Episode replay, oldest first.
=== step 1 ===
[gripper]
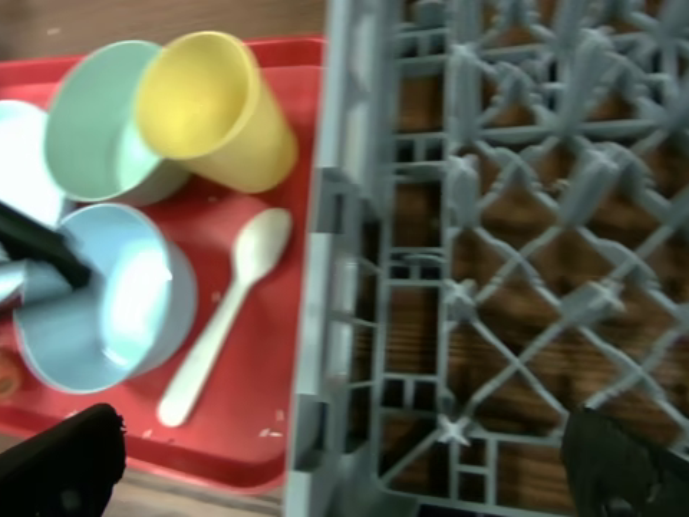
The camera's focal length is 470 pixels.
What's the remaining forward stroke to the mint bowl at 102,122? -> 29.5 centimeters.
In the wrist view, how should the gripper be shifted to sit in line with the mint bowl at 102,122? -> Left 18.6 centimeters / up 1.7 centimeters.
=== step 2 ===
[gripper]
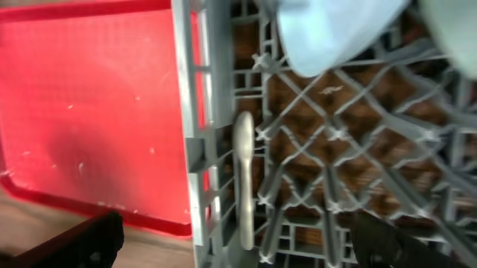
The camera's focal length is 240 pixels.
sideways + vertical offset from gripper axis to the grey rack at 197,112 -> Left 3.1 centimeters / up 0.7 centimeters.
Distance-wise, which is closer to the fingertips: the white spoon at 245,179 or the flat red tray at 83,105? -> The white spoon.
